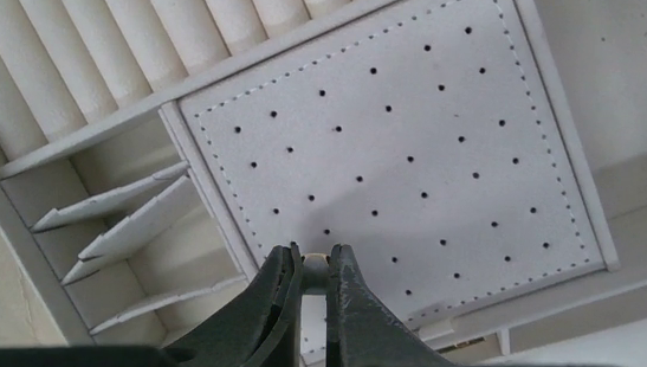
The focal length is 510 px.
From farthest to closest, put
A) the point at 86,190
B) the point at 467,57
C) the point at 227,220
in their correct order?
the point at 86,190 > the point at 227,220 > the point at 467,57

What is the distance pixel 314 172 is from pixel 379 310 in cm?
6.9

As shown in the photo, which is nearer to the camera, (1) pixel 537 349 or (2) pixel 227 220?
(2) pixel 227 220

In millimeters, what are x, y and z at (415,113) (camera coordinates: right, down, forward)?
(27, -21, 147)

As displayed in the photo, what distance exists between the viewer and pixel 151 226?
18.4 centimetres

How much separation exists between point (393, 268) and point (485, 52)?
0.231 feet

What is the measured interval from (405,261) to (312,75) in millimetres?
64

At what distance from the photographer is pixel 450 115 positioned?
146 mm

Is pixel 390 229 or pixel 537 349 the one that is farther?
pixel 537 349

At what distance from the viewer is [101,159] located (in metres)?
0.20

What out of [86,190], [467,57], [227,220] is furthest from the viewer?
[86,190]

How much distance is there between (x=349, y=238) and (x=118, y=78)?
0.289ft

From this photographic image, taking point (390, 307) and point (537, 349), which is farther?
point (537, 349)

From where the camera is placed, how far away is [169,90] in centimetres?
15.2

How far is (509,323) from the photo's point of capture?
15.5 centimetres

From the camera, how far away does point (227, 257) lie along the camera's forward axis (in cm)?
20.4

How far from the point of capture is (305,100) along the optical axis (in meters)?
0.15

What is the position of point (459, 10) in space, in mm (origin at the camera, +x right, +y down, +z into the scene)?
(38, -48, 138)

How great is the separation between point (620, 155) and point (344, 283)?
0.12 metres

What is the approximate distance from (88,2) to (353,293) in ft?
0.40

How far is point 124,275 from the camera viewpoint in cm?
20.4

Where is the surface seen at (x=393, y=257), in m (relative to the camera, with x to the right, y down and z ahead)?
(0.022, 0.023, 0.160)

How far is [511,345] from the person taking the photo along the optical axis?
0.21 meters
